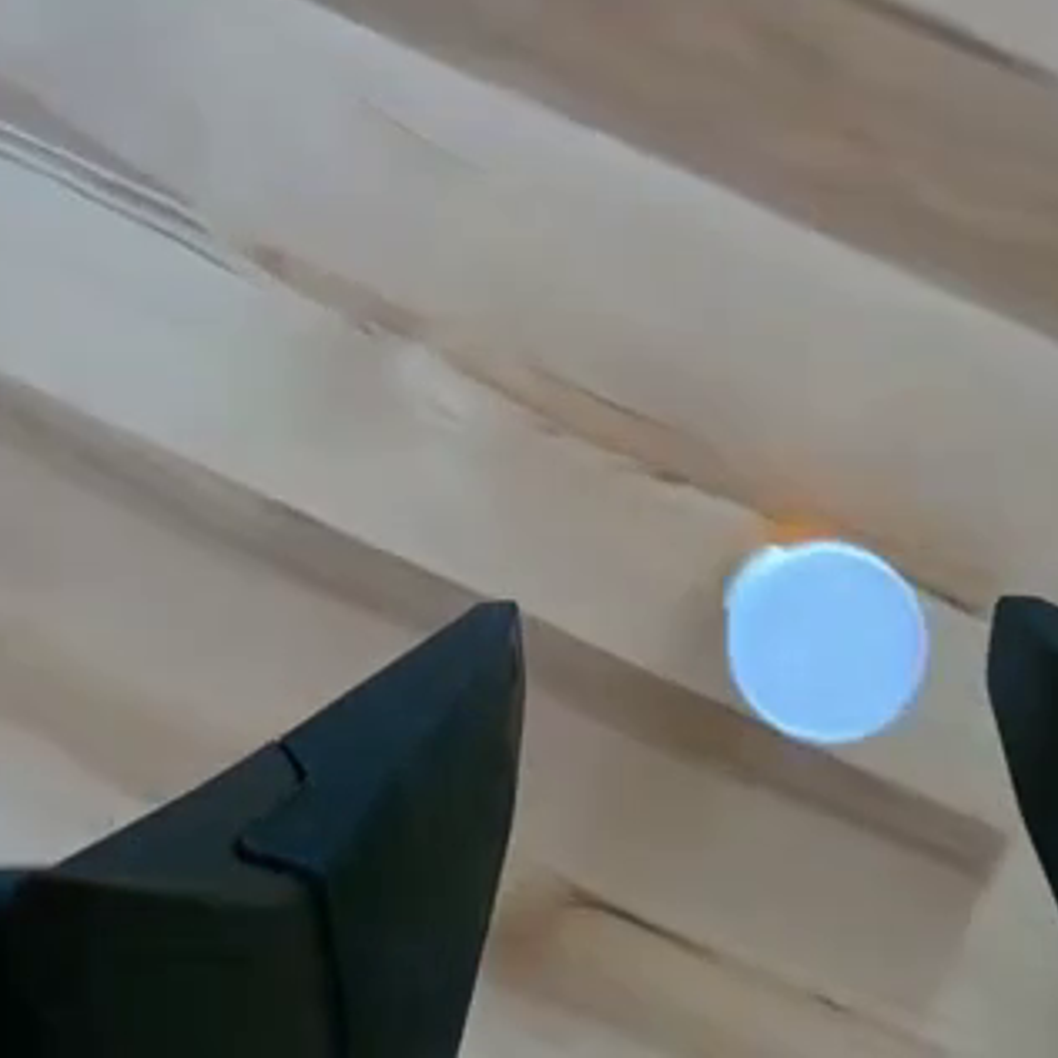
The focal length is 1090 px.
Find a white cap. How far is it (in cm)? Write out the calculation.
Position in the image: (825, 621)
Edges: (728, 642), (925, 642)
Size in the image = 925 - 728 = 197 px
True size ≈ 2.6 cm
Distance = focal length · true size / size in the image = 1090 · 2.6 / 197 = 14.4 cm
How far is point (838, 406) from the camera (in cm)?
20.4
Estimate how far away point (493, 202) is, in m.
0.202
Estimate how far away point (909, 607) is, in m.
0.144
